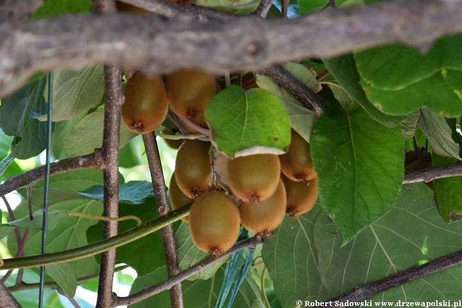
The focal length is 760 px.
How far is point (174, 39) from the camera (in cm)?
46.3
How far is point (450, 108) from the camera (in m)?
0.713
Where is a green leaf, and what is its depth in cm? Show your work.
Position in the image: (357, 167)
Edges: (349, 110), (363, 227)
Apparent size = √((363 − 349)² + (227 − 110)²) = 118 px
True size ≈ 11.7 cm
Depth = focal length × true size / apparent size = 760 × 11.7 / 118 = 75.4 cm
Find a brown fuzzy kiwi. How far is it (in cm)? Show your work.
Position in the image: (214, 222)
Edges: (212, 190), (216, 255)
Apparent size = √((216 − 212)² + (255 − 190)²) = 65 px
True size ≈ 6.1 cm
Depth = focal length × true size / apparent size = 760 × 6.1 / 65 = 71.3 cm
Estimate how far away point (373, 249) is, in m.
0.963
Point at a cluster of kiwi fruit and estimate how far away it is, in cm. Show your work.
Position in the image: (195, 164)
Edges: (129, 79), (280, 222)
Apparent size = √((280 − 129)² + (222 − 79)²) = 208 px
True size ≈ 19.6 cm
Depth = focal length × true size / apparent size = 760 × 19.6 / 208 = 71.6 cm
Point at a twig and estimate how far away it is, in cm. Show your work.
Position in the image: (185, 273)
Edges: (113, 304), (260, 237)
Apparent size = √((260 − 113)² + (304 − 237)²) = 162 px
True size ≈ 18.8 cm
Depth = focal length × true size / apparent size = 760 × 18.8 / 162 = 88.2 cm
